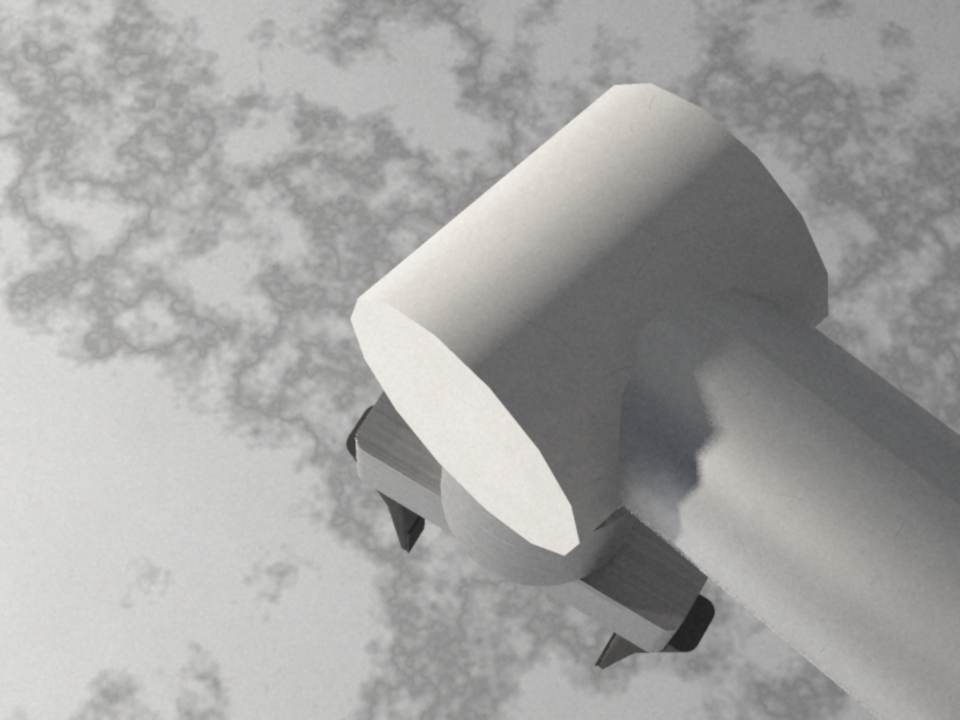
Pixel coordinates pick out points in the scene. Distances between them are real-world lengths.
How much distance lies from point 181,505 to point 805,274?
1.770 feet

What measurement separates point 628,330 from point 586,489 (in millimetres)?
28

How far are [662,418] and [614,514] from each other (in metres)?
0.098

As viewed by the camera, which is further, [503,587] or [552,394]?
[503,587]

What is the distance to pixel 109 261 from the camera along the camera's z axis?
2.986 feet

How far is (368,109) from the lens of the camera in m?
0.943

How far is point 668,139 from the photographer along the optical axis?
1.165 ft

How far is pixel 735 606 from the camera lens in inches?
33.21

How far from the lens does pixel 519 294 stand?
34.3 centimetres

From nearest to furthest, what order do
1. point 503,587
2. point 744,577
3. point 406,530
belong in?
point 744,577 → point 406,530 → point 503,587

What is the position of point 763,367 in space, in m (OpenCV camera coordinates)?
(0.047, 0.001, 0.338)

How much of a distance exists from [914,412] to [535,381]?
0.206ft

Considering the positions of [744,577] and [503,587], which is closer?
[744,577]

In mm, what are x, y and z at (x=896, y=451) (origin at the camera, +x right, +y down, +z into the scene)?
(66, 15, 329)

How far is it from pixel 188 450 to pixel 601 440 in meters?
0.548

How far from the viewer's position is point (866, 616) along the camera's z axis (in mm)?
322

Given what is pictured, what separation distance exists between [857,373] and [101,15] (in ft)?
2.251

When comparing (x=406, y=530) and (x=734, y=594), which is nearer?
(x=734, y=594)

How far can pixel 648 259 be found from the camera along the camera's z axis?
1.135 feet

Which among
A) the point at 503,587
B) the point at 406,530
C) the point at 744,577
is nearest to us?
the point at 744,577

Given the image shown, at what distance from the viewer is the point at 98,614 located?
2.763 feet

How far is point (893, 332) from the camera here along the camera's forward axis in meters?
0.895

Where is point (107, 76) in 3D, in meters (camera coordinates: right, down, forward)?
(-0.172, -0.131, 0.950)
